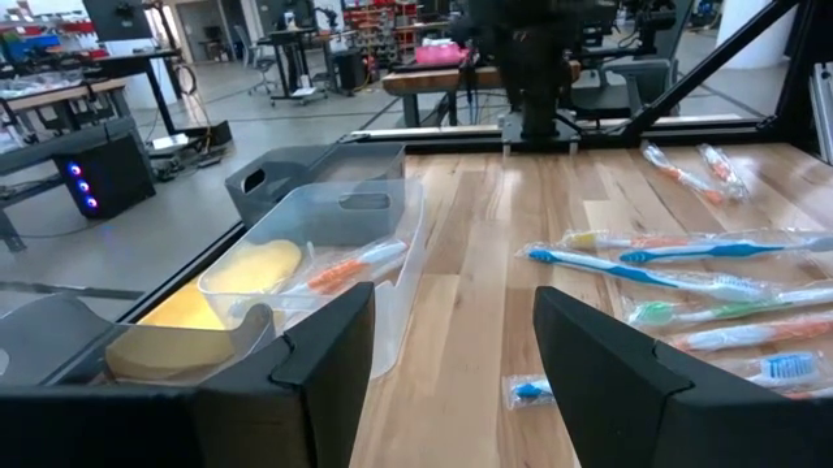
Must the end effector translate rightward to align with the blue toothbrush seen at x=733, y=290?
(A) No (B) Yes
B
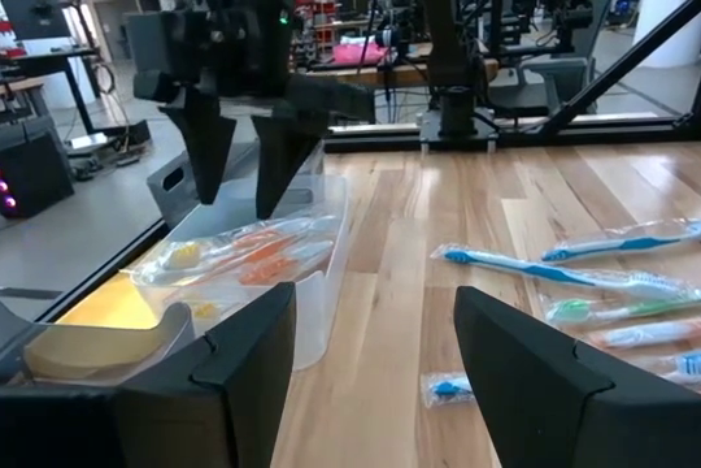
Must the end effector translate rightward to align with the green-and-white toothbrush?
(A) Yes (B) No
A
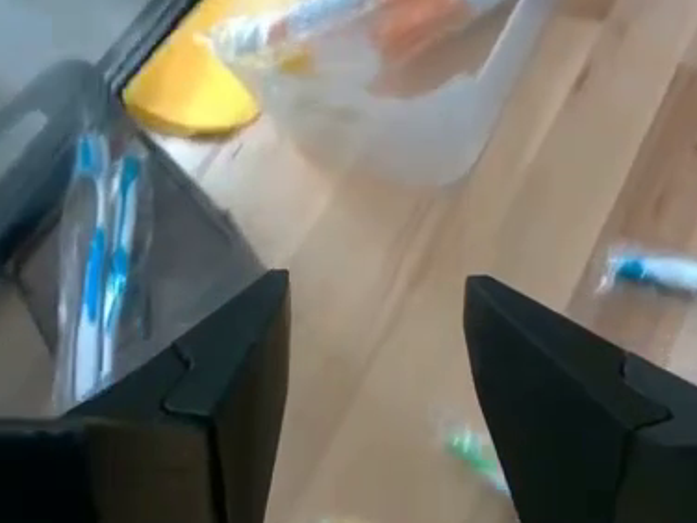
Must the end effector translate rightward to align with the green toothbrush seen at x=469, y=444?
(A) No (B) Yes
B
